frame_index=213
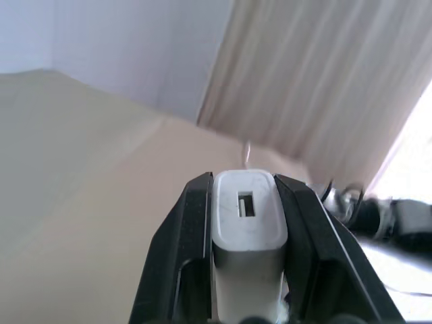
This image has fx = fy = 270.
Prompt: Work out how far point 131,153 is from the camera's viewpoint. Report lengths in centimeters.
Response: 52.7

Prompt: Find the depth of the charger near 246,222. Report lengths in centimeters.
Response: 7.5

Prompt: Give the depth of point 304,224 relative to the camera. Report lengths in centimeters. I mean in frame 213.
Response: 6.6

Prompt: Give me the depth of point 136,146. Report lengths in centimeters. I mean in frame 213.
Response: 56.4

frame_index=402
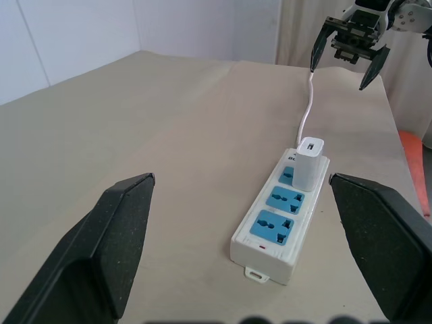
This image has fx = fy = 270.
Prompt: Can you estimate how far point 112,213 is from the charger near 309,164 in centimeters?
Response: 23.6

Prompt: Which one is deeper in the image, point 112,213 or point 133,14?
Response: point 133,14

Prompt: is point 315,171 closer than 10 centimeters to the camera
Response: No

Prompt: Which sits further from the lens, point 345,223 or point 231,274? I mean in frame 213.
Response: point 345,223

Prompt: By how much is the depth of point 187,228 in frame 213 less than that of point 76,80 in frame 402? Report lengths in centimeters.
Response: 66.0

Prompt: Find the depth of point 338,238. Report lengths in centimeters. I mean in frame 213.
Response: 6.2

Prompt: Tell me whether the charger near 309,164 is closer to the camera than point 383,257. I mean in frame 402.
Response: No

